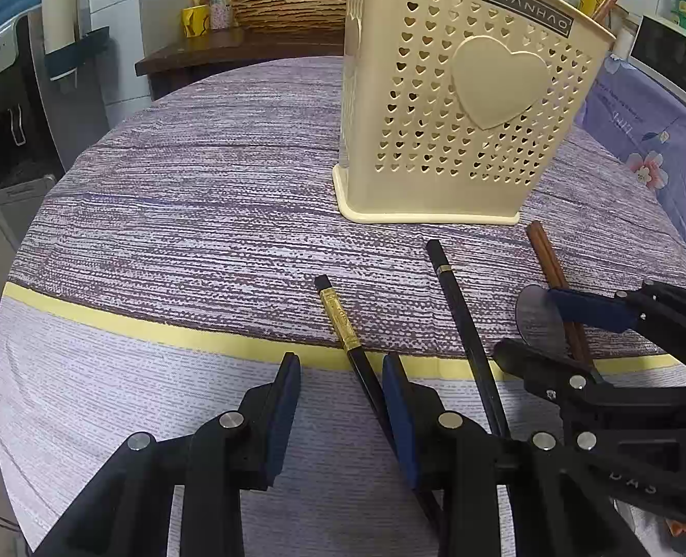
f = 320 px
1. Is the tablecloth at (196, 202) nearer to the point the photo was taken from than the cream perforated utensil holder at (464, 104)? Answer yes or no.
No
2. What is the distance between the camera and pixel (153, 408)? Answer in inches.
Around 4.2in
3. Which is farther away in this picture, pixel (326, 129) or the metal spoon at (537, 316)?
Pixel (326, 129)
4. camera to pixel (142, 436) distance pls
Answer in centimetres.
Around 6.5cm
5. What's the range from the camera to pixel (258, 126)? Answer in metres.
Around 0.251m
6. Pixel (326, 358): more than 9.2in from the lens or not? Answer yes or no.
No
